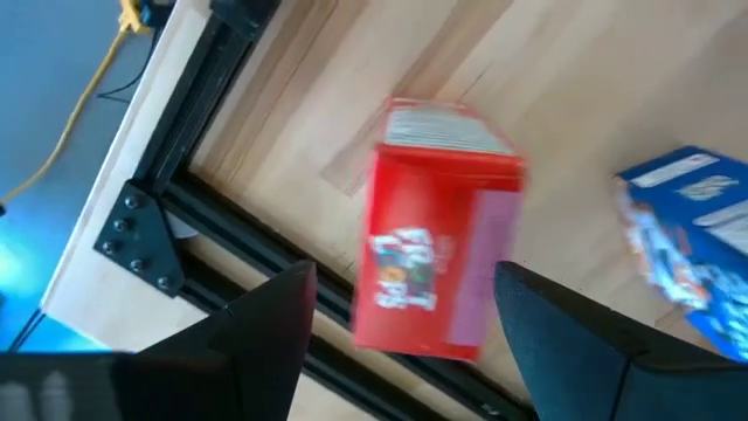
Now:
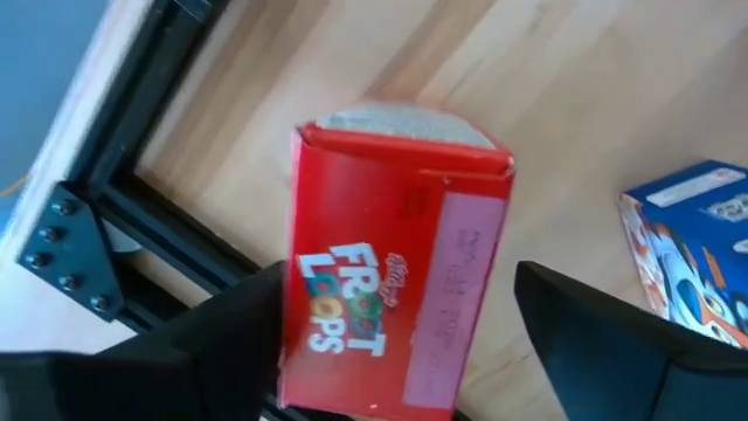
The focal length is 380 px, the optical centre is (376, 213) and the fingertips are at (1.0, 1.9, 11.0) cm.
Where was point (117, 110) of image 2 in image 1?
[177, 117]
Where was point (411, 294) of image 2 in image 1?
[457, 264]
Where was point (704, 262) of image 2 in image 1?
[677, 234]
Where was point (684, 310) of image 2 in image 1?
[664, 274]
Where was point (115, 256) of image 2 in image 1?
[176, 242]
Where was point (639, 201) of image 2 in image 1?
[628, 183]
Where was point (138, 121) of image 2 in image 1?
[195, 125]
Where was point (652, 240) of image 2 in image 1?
[638, 216]
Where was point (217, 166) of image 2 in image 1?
[261, 162]
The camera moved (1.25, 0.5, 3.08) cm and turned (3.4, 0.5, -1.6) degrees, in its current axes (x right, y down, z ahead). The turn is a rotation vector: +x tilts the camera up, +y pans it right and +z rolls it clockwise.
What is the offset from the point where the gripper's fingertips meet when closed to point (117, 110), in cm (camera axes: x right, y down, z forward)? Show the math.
In image 1: (177, 117)
Lens distortion: small
With the camera's turn undone = (177, 117) rotated by (-3.4, -0.5, 1.6) degrees = (178, 135)
Shift in x = 178 - 117 = 61 px
Pixels from centre = 178 - 376 = -198 px
Depth = (focal length * move right - pixels from centre * move ahead) / shift = (380 * 1.25 - (-198) * 3.08) / 61 = (475 - (-609.84)) / 61 = 1084.84 / 61 = 17.8 cm
Right of the camera: about -12.3 cm
Down from the camera: about -4.9 cm
Offset = (right, down, depth) - fingertips = (-12.3, -4.9, 17.8) - (1.0, 1.9, 11.0) = (-13.3, -6.8, 6.8) cm
Is that point where the fingertips would close? no
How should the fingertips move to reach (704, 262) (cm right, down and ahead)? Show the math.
In image 1: (677, 234)
Lens distortion: small
With the camera's turn undone = (677, 234) rotated by (-3.4, -0.5, 1.6) degrees = (672, 265)
Shift in x = 672 - 704 = -32 px
Pixels from centre = 672 - 376 = 296 px
Depth = (focal length * move right - pixels from centre * move ahead) / shift = (380 * 1.25 - 296 * 3.08) / (-32) = (475 - 911.68) / (-32) = -436.68 / (-32) = 13.6 cm
Right of the camera: about 11.9 cm
Down from the camera: about 1.8 cm
Offset = (right, down, depth) - fingertips = (11.9, 1.8, 13.6) - (1.0, 1.9, 11.0) = (10.9, -0.1, 2.6) cm
Is that point where the fingertips would close? no
